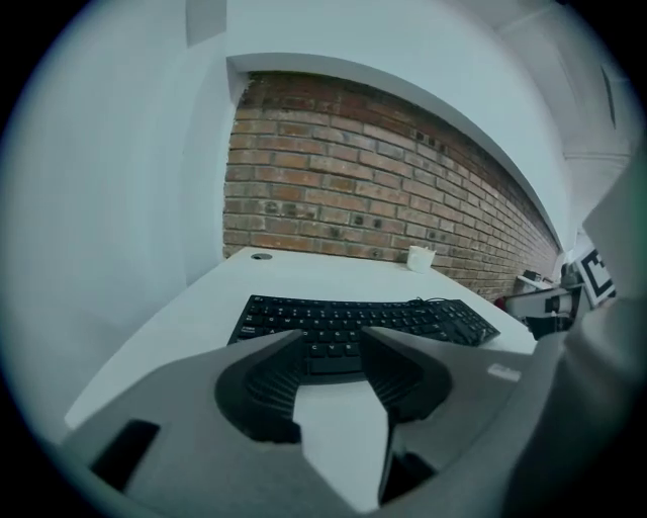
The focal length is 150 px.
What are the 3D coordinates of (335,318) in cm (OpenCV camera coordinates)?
(1.1, 8.2, 19.7)

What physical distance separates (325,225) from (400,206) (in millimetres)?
310

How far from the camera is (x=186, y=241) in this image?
32.7cm

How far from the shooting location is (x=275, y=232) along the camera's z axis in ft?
1.713

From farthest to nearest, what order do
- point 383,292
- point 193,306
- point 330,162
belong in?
1. point 330,162
2. point 383,292
3. point 193,306

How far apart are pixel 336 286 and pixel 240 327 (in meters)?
0.222

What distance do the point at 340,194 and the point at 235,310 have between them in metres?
0.469

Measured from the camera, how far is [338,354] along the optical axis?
0.474 feet

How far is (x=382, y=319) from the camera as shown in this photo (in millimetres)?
206

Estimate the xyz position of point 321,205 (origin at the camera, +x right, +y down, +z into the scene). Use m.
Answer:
(-0.017, -0.180, 0.518)

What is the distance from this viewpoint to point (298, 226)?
52.7 cm

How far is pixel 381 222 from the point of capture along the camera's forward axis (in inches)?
22.05

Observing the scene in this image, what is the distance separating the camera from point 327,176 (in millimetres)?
491

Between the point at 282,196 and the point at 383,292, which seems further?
the point at 282,196

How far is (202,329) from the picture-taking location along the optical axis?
0.156 m

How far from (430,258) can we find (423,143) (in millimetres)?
480

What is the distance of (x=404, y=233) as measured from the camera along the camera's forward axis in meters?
0.585

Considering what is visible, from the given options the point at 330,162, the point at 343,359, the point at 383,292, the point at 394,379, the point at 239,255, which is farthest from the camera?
the point at 330,162

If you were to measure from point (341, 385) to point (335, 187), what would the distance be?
1.744ft

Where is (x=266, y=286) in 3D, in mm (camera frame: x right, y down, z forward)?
(-123, 60, 295)

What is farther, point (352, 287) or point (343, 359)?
point (352, 287)

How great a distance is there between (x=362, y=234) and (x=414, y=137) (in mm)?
469

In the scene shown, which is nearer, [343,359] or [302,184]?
[343,359]
